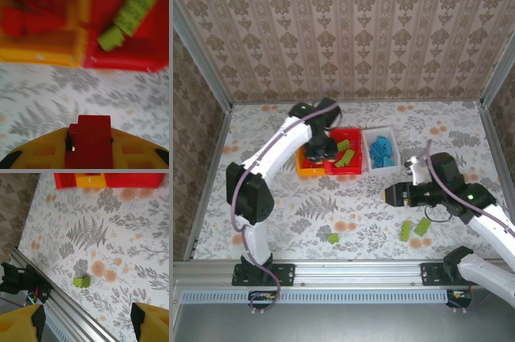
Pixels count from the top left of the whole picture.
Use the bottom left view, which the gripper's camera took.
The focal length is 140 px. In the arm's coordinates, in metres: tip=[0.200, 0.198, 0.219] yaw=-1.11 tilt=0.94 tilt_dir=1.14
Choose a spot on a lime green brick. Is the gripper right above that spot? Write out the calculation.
Lime green brick: pixel (81, 281)
Spot straight below the gripper: (162, 296)
Gap right in the picture ≈ -0.168 m
Gap up in the picture ≈ 0.035 m
Picture right, in the arm's axes = (cos(yaw), sin(yaw)) = (cos(-1.11), sin(-1.11)) = (0.445, -0.896)
Picture up, in the arm's axes = (-sin(yaw), cos(yaw)) = (0.896, 0.445)
Move = gap right × picture right + gap up × picture up = -0.168 × (0.445, -0.896) + 0.035 × (0.896, 0.445) = (-0.043, 0.166) m
New position = tip + move = (0.200, 0.198) + (-0.043, 0.166) = (0.157, 0.364) m
Distance to move = √((-0.043)² + 0.166²) = 0.171 m
Lined up (within 0.02 m)? 0.171 ≥ 0.02, so no
